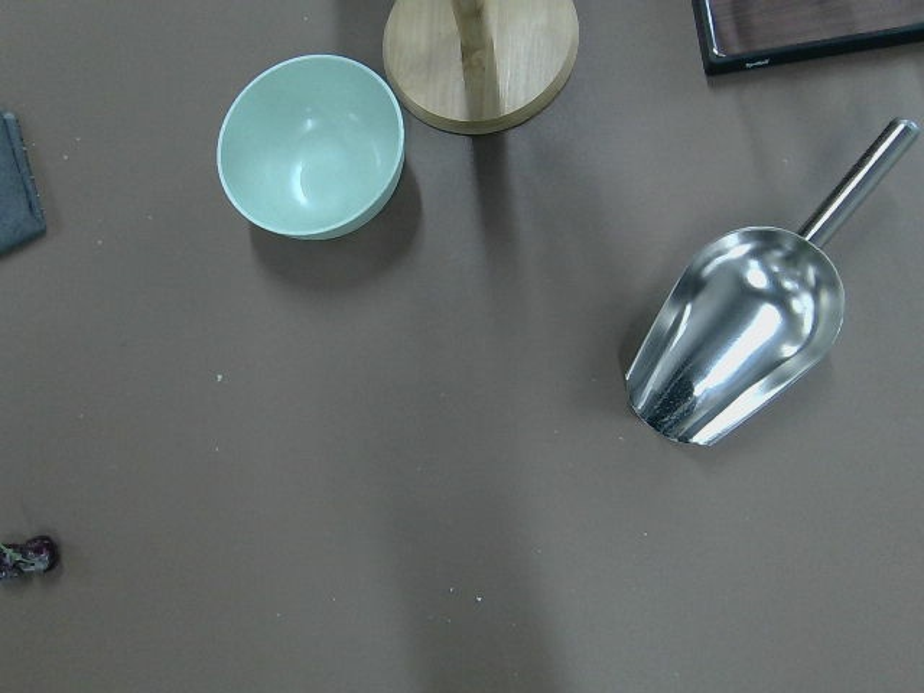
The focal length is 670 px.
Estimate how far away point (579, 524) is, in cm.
44.4
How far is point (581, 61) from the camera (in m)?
0.501
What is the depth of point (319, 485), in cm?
47.5
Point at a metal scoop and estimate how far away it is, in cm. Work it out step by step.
Pixel: (752, 314)
Edge pixels: (744, 228), (833, 340)
Apparent size = √((833 − 744)² + (340 − 228)²) = 143 px
True size ≈ 8.7 cm
Distance from the camera = focal length × true size ÷ apparent size = 670 × 8.7 ÷ 143 = 40.8 cm
